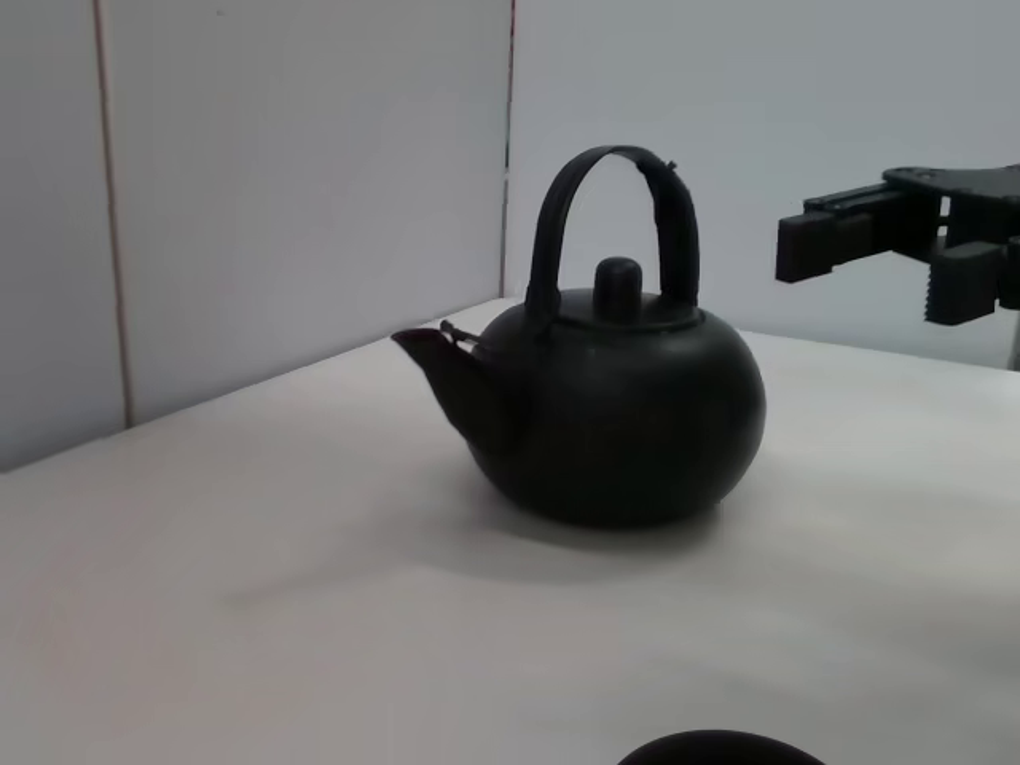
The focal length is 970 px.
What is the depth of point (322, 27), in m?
0.58
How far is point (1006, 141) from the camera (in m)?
0.65
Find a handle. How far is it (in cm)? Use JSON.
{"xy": [674, 207], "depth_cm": 43.2}
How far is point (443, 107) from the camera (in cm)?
70.9
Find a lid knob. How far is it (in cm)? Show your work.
Position in the image: (617, 274)
Opposite edges: (595, 290), (641, 290)
Size in the image = 641 - 595 = 46 px
Actual size ~ 2.0 cm
Distance from the camera = focal length * actual size / size in the image = 970 * 2.0 / 46 = 42.2 cm
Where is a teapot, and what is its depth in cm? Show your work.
Position in the image: (608, 405)
Opposite edges: (534, 253), (706, 508)
Size in the image = sqrt((706 - 534)**2 + (508 - 253)**2) = 308 px
Actual size ~ 12.9 cm
Distance from the camera = focal length * actual size / size in the image = 970 * 12.9 / 308 = 40.6 cm
